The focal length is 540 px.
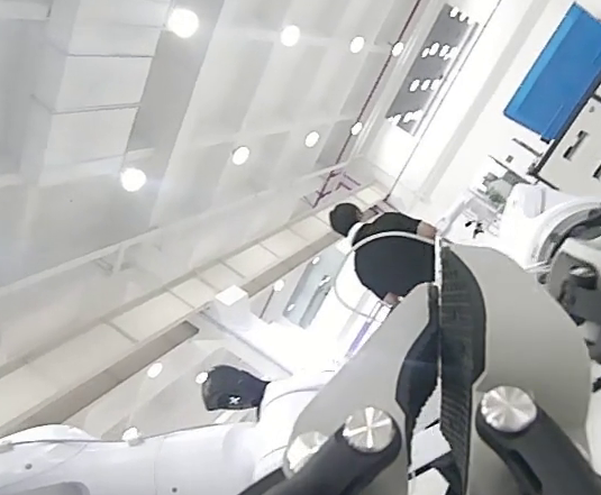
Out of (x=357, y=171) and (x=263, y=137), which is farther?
(x=357, y=171)

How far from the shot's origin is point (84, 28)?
3694 mm

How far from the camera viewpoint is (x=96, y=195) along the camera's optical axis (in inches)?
180.66

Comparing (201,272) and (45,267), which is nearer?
(45,267)

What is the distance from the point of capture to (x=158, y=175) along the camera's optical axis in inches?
194.01

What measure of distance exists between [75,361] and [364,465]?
17.330 feet

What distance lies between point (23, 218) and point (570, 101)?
12.160 feet

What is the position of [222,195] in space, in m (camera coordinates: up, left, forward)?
(0.529, 0.697, 5.681)

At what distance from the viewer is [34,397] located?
4.569 m

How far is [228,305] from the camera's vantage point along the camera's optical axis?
19.648 feet

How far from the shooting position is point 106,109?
415.8cm

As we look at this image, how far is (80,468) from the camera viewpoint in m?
0.536

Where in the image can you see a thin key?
(435, 267)

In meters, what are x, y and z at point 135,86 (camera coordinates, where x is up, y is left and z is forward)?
(1.165, 1.137, 4.242)

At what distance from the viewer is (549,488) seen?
0.225 ft

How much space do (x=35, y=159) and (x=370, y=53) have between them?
382.3 cm

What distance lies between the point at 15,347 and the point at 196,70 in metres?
2.643

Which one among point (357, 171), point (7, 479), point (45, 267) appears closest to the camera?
point (7, 479)
